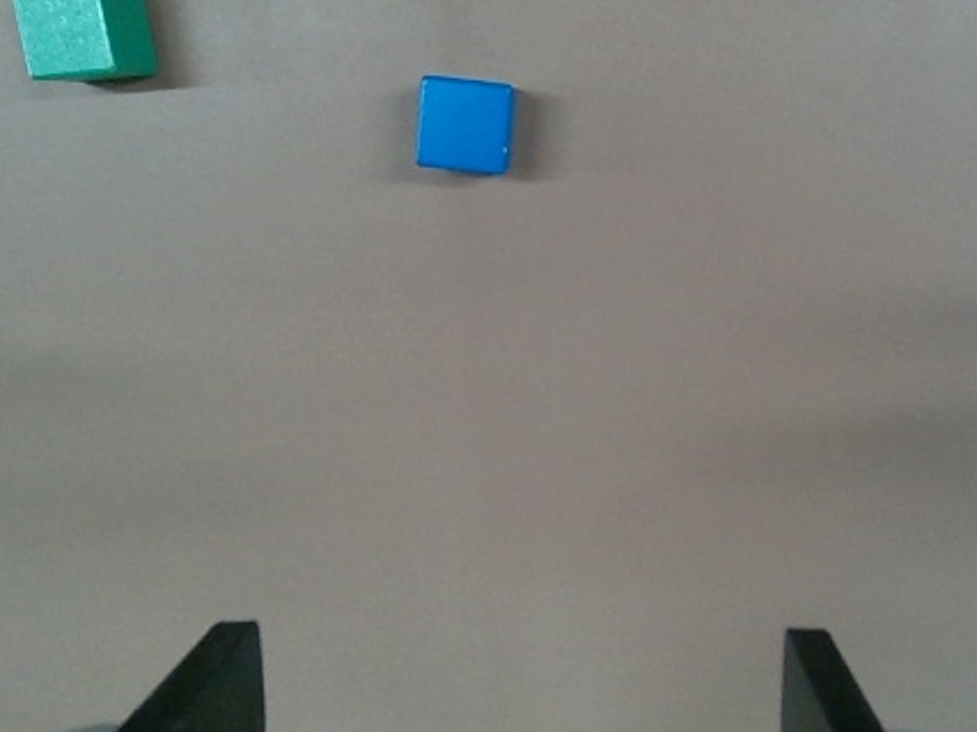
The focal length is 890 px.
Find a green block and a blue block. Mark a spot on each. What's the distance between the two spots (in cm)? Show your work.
Green block: pixel (83, 26), depth ≈ 47.4 cm
Blue block: pixel (464, 115), depth ≈ 48.6 cm
Offset across the image ≈ 20.9 cm
Depth offset = 48.6 - 47.4 = 1.2 cm
Straight-line distance = √(offset across the image² + depth offset²) = √(20.9² + 1.2²) = 20.9 cm
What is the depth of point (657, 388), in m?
0.572
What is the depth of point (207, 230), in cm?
54.7
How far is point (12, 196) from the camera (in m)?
0.542
